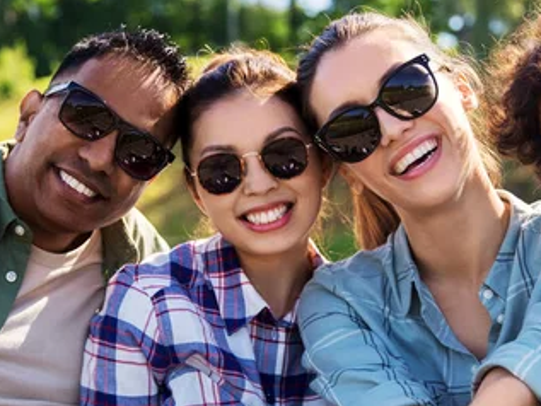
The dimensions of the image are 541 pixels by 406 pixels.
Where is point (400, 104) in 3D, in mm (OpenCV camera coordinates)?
(329, -249, 2778)

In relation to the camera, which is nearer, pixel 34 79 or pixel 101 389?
pixel 101 389

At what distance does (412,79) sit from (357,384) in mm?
787

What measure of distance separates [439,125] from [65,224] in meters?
1.07

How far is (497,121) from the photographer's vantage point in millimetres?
3087

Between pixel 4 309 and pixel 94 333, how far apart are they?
247 mm

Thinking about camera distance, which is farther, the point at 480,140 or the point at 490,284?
the point at 480,140

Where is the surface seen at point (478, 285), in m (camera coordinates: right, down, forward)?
(0.55, 0.22, 2.90)

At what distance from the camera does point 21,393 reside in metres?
2.94

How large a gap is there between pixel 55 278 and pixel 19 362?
27cm

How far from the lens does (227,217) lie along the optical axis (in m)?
2.95

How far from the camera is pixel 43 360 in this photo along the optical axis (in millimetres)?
2971

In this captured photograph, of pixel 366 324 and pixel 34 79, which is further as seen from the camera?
pixel 34 79

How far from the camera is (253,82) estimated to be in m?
3.00

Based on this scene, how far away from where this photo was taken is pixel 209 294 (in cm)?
298

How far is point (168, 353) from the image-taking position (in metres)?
2.87

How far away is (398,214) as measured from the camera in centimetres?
312

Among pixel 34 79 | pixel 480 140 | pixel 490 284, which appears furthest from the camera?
pixel 34 79

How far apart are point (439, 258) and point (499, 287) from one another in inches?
7.6

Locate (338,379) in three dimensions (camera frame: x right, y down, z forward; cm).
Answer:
(16, 43, 264)

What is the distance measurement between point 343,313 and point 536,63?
815mm

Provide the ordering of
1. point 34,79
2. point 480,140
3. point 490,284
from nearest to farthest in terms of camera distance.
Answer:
point 490,284 → point 480,140 → point 34,79

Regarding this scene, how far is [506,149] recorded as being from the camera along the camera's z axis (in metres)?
3.09
